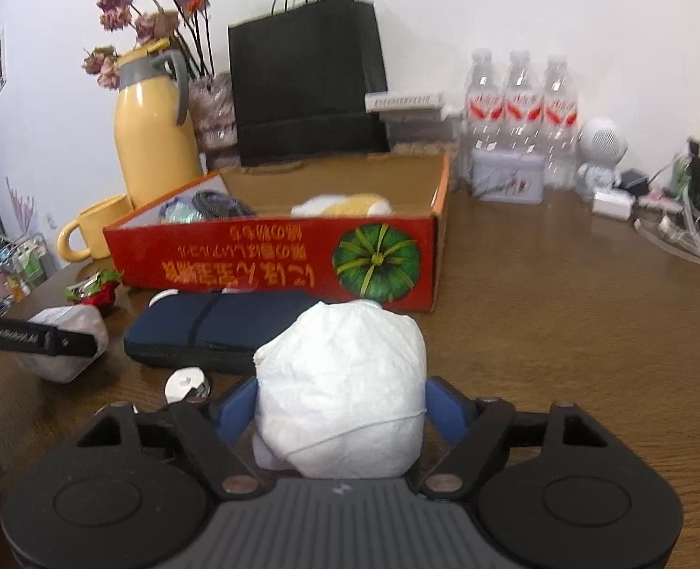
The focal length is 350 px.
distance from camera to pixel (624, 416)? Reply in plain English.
Pixel (624, 416) lies at roughly 5.4 inches from the camera.

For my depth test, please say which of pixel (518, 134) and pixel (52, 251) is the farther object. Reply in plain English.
In this photo, of pixel (518, 134) and pixel (52, 251), the more distant one is pixel (52, 251).

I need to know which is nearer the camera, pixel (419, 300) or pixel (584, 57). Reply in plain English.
Between pixel (419, 300) and pixel (584, 57), the lens is nearest to pixel (419, 300).

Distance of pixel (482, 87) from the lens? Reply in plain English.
The camera sees pixel (482, 87) at a depth of 18.1 inches.

